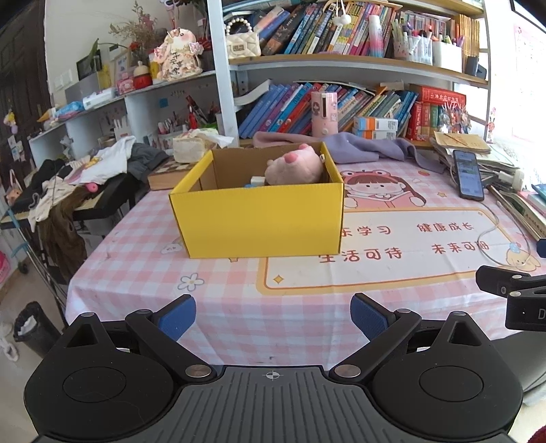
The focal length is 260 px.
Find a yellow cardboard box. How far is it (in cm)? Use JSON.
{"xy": [224, 219], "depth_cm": 34.8}
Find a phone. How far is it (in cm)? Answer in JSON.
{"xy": [467, 168], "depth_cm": 51.5}
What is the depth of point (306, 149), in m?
0.434
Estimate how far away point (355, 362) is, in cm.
6.3
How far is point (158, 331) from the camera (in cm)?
7.8
